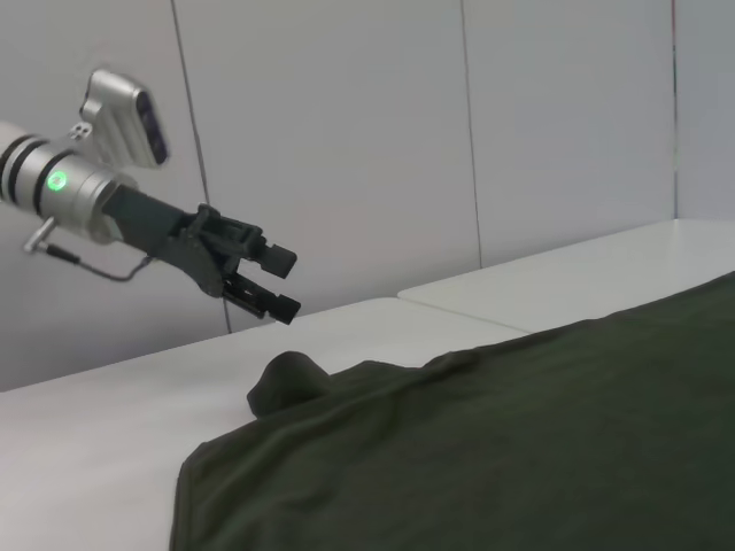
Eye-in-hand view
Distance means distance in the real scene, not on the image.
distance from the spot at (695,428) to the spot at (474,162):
64.3 centimeters.
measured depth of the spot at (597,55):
110.7 centimeters.
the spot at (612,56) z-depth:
112.0 centimeters.
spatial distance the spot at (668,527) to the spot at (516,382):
22.2 centimeters.
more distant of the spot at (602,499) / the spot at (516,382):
The spot at (516,382).
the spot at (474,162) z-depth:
104.0 centimeters.
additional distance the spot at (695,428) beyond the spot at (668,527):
10.6 centimeters.
